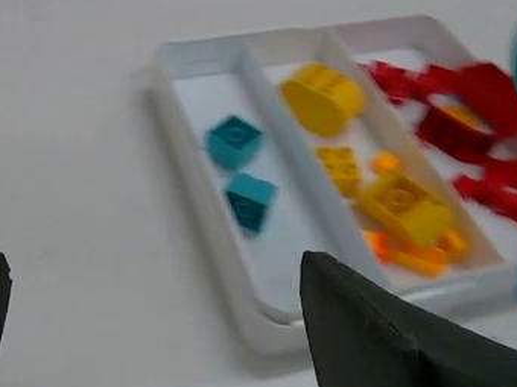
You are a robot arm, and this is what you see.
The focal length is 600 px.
Question: From the camera's point of view, which way should the gripper move to get away from the teal lego @ (234, 141), right or left?
Answer: left

Question: Suppose the picture is spun 180°: on which side of the teal lego @ (234, 141) does the red lego @ (440, 129) land, left or right?
Answer: left

Question: In a sideways sweep starting at the far right edge of the camera view, does the gripper line up with the red lego @ (440, 129) after or before its current spot?
Answer: before

